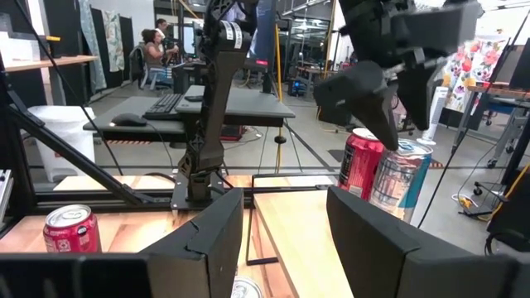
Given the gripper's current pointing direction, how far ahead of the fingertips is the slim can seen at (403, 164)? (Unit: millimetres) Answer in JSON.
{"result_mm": 182}
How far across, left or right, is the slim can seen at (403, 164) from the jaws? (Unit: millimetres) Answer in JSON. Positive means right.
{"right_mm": 148}
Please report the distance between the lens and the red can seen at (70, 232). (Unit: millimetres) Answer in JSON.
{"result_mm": 367}
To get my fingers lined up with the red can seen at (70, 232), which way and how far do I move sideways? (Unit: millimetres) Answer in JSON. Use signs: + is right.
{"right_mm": -276}
